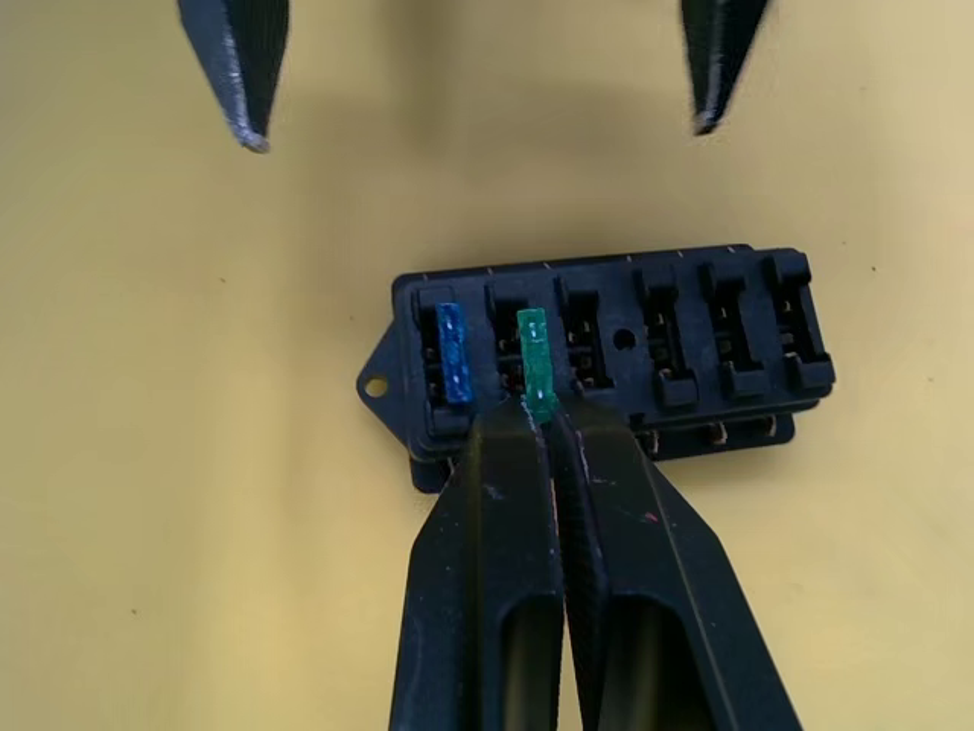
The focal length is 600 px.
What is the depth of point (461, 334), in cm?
12.0
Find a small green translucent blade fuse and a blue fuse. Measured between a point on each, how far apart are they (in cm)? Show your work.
Small green translucent blade fuse: at (539, 379), depth ≈ 10.5 cm
Blue fuse: at (454, 364), depth ≈ 11.8 cm
Difference across the image ≈ 1.6 cm
Depth difference = 11.8 - 10.5 = 1.3 cm
Total distance = √(difference across the image² + depth difference²) = √(1.6² + 1.3²) = 2.1 cm
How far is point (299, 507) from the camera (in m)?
0.13
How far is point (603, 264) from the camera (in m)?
0.13
